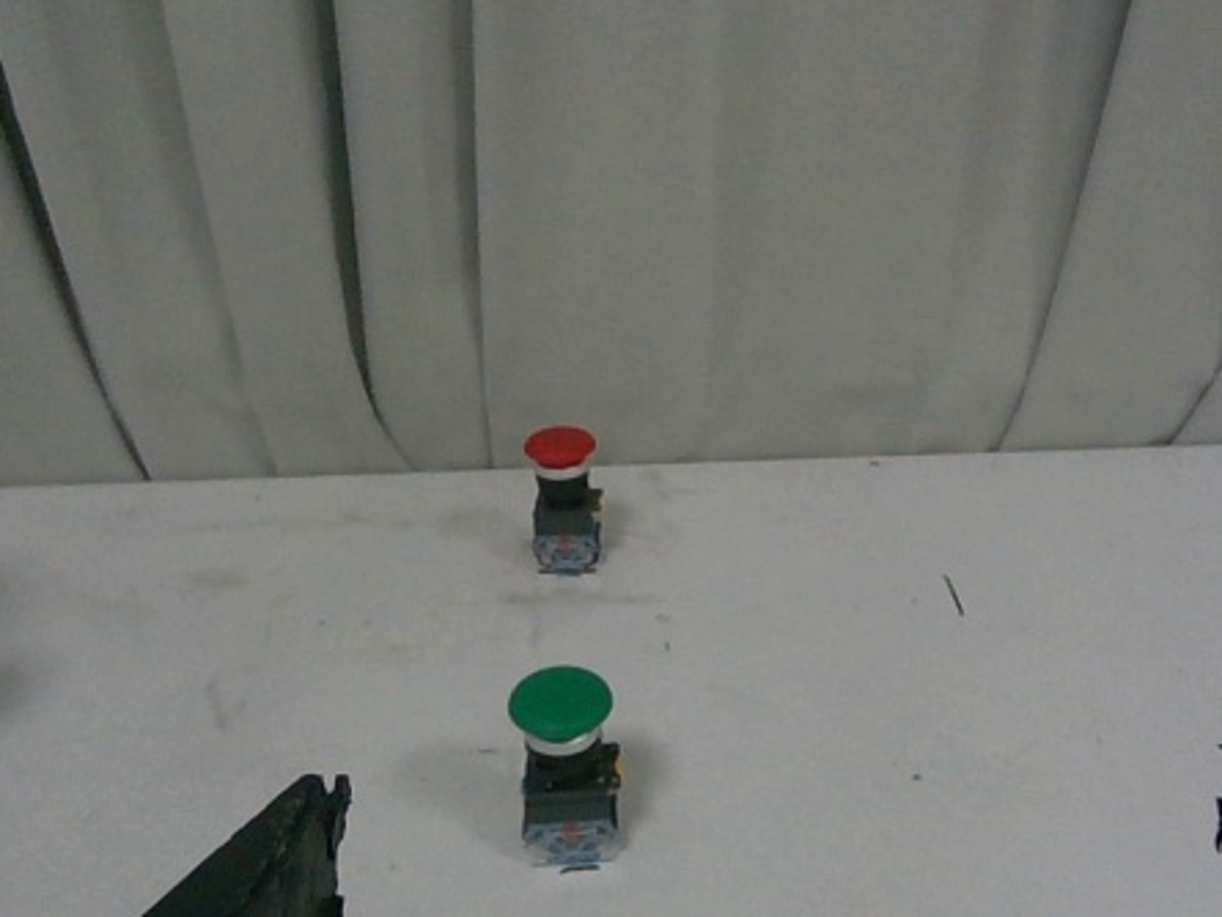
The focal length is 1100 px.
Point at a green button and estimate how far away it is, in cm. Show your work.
Pixel: (561, 701)
Endpoints: (518, 724), (604, 681)
Span in pixels = sqrt((604 - 518)^2 + (724 - 681)^2) = 96 px
True span ≈ 3.6 cm
Depth = focal length * true span / span in pixels = 1100 * 3.6 / 96 = 41.2 cm
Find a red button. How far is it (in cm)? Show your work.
Pixel: (561, 446)
Endpoints: (525, 447), (594, 447)
Span in pixels = 594 - 525 = 69 px
True span ≈ 3.7 cm
Depth = focal length * true span / span in pixels = 1100 * 3.7 / 69 = 59.0 cm
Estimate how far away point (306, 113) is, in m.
0.572
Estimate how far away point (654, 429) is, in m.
0.702
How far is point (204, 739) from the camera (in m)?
0.503
